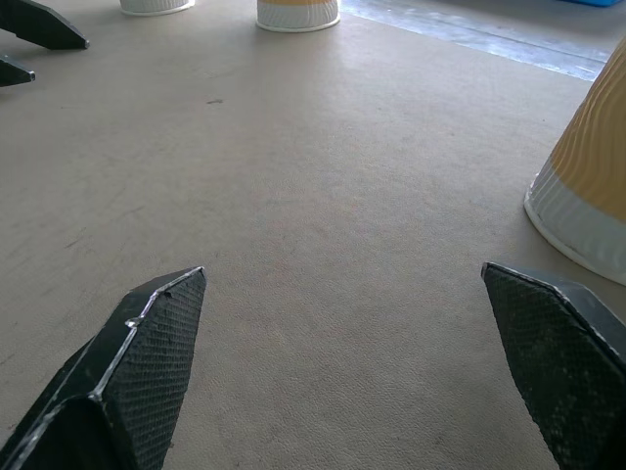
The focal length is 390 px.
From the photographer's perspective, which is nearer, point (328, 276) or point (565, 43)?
point (328, 276)

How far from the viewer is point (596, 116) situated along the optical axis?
0.112 meters

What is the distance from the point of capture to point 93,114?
208 mm

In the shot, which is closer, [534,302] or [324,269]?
[534,302]

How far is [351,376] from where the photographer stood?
0.102m

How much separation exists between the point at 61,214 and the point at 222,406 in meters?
0.106

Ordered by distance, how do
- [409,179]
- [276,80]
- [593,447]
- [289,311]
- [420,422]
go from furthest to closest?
[276,80] → [409,179] → [289,311] → [420,422] → [593,447]

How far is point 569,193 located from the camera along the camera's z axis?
12.3cm

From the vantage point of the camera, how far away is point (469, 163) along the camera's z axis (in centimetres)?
16.7

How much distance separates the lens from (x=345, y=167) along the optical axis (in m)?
0.167

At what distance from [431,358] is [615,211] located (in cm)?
6.9

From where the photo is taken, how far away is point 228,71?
0.240 metres

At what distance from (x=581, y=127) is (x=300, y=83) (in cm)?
15.0

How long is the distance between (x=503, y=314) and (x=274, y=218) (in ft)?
0.278

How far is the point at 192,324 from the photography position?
9.5 centimetres

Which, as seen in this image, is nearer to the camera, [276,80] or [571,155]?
[571,155]

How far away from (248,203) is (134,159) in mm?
65

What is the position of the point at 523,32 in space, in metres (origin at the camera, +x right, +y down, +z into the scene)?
(0.161, -0.150, 0.282)

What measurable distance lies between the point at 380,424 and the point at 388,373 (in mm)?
13

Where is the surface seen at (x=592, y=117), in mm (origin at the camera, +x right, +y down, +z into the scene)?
(85, -35, 113)

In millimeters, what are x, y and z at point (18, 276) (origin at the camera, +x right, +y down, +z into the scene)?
(-97, 14, 129)

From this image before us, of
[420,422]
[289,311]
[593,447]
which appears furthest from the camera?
[289,311]

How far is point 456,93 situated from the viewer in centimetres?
21.2
